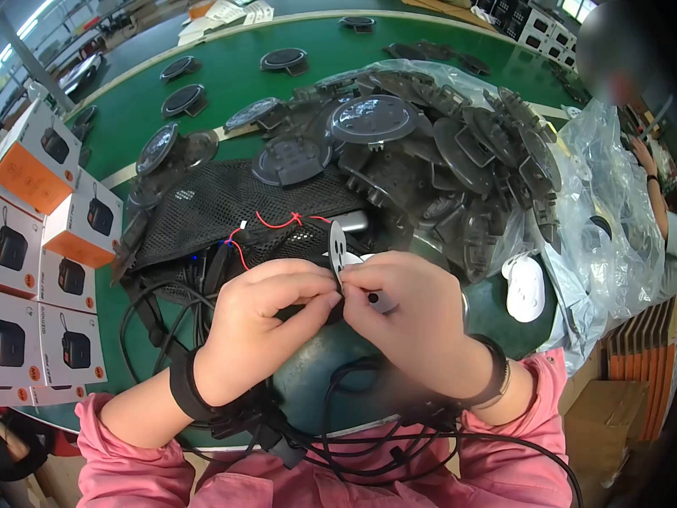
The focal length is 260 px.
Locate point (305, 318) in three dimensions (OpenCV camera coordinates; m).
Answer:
(-0.021, 0.043, 0.170)

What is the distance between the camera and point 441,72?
1.008 ft

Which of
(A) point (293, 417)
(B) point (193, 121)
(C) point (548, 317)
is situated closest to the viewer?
(A) point (293, 417)

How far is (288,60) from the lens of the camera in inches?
14.92

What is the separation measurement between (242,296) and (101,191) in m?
0.294

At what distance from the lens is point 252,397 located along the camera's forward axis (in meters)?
0.193

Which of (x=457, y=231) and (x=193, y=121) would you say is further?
(x=193, y=121)

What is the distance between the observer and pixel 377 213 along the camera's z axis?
251 millimetres

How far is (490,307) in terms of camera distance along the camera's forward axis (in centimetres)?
27.6

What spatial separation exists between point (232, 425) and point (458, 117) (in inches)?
15.59

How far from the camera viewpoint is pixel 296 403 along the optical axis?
0.234 meters

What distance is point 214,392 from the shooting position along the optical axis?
5.96 inches

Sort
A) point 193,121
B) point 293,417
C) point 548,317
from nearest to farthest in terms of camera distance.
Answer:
point 293,417, point 548,317, point 193,121

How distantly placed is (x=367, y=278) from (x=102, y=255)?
331 mm

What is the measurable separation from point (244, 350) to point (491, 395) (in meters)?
0.210

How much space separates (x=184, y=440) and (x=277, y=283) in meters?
0.242

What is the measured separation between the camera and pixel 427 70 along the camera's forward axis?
321 millimetres

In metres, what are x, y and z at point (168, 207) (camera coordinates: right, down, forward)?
(-0.181, -0.051, 0.233)

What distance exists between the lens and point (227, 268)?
0.752 feet

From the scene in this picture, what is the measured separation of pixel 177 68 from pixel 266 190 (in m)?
0.460

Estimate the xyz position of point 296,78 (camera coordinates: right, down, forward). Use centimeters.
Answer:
(-7.5, -35.7, 43.7)

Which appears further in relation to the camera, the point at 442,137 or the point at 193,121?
the point at 193,121
